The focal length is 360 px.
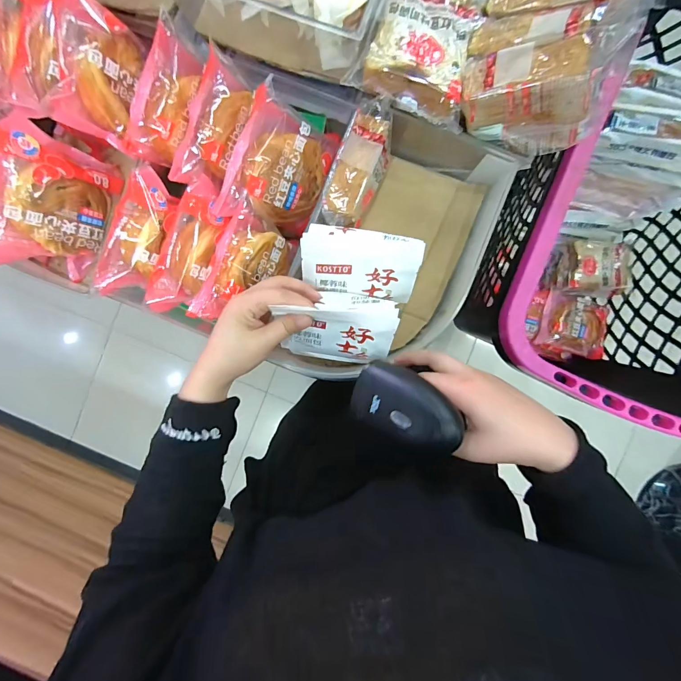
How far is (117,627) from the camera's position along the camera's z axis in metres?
0.241

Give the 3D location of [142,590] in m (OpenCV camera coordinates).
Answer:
(-0.149, 0.186, 0.268)

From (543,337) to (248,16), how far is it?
29.08 inches

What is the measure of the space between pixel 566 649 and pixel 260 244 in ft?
1.244

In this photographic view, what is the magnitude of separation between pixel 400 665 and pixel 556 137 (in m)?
0.438

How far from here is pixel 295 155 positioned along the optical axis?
36.7 centimetres

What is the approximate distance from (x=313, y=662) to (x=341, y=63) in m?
0.464

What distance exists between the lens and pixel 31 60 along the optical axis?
335 mm

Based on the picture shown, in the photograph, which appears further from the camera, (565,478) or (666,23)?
(666,23)

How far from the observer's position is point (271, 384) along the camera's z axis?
50.94 inches

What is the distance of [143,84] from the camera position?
0.323 meters

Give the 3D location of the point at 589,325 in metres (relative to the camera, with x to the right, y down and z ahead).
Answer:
(0.510, -0.033, 0.748)

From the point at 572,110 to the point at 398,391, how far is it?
0.974ft

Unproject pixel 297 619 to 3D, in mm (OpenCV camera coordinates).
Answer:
(-25, 156, 204)

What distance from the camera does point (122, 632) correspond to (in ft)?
0.776

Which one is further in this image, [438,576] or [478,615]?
[438,576]

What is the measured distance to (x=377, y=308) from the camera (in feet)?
1.085

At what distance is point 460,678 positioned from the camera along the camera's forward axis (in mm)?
172

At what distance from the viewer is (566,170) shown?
43.3cm

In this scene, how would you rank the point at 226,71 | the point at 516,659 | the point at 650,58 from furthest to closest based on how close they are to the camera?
the point at 650,58 → the point at 226,71 → the point at 516,659

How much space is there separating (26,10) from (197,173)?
0.229 m

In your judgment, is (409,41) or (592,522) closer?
(592,522)

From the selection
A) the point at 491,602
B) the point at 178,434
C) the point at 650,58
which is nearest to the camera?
the point at 491,602
